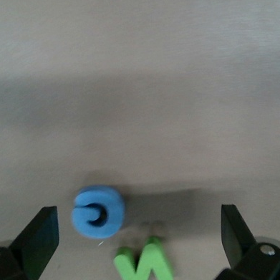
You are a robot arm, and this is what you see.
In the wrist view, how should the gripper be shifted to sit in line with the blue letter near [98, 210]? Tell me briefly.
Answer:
Shift it 0.025 meters left and 0.002 meters down.
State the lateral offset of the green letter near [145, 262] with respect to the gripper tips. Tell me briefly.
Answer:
0.003 meters right.
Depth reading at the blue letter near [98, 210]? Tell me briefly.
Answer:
Looks like 0.166 meters.
